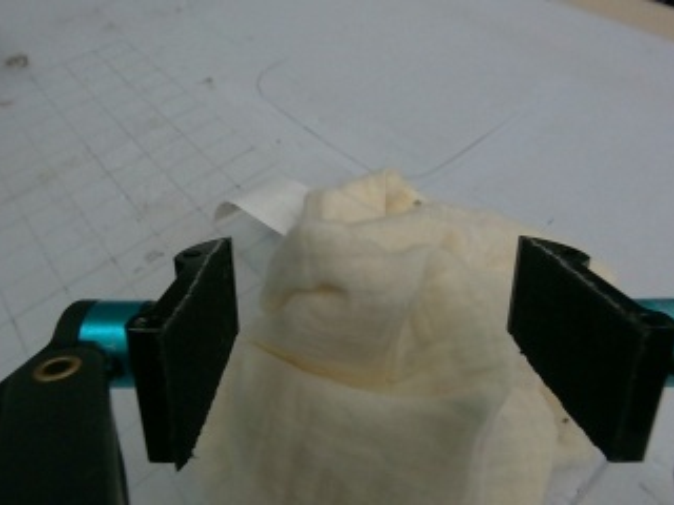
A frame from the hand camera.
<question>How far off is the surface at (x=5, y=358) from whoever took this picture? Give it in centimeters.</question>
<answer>18.3</answer>
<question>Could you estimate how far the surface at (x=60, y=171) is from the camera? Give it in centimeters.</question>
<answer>25.2</answer>
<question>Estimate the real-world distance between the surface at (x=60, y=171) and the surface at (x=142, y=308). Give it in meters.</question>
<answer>0.223</answer>
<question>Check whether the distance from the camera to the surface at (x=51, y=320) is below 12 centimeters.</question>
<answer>No</answer>
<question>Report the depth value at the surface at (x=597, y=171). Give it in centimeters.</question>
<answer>23.7</answer>
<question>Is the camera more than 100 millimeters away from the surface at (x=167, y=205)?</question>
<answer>Yes</answer>
